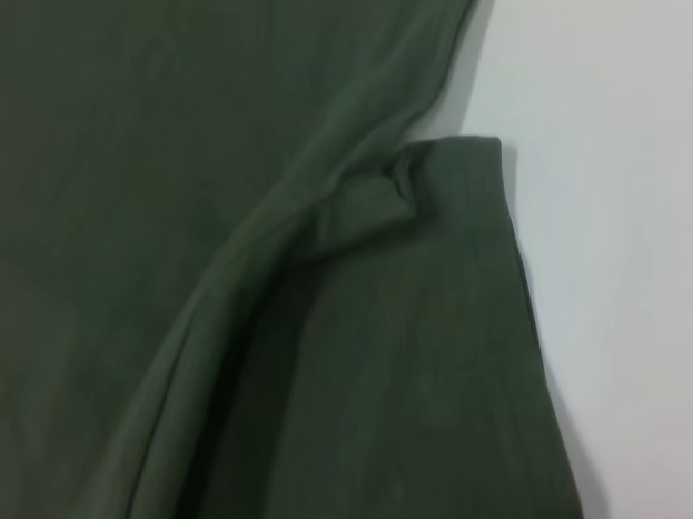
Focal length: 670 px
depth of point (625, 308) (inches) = 9.4
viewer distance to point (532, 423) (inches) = 8.8
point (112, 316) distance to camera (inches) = 9.7
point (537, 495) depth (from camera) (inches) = 8.5
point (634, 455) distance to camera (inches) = 8.6
